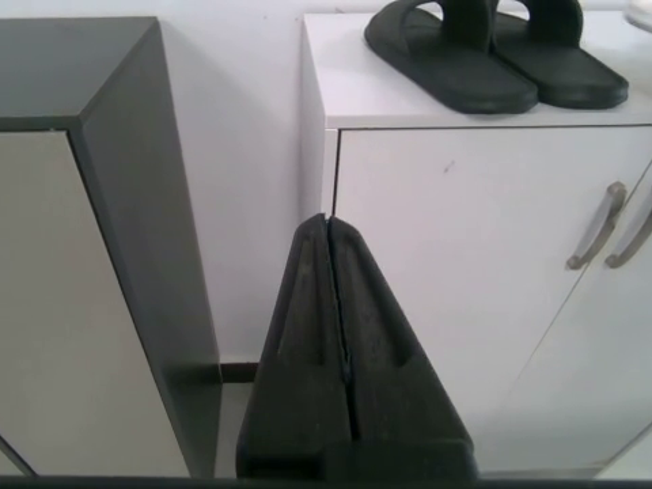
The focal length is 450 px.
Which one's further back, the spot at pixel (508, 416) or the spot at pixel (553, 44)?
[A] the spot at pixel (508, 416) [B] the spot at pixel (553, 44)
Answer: [A] the spot at pixel (508, 416)
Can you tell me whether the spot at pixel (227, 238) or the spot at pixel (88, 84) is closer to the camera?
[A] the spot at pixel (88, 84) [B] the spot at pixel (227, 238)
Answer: [A] the spot at pixel (88, 84)
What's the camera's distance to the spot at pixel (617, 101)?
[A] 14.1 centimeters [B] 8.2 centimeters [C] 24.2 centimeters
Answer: [C] 24.2 centimeters
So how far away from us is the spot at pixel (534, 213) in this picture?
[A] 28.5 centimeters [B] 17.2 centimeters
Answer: [A] 28.5 centimeters
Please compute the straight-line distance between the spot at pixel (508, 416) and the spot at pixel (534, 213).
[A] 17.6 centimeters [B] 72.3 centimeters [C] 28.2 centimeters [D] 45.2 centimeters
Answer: [C] 28.2 centimeters
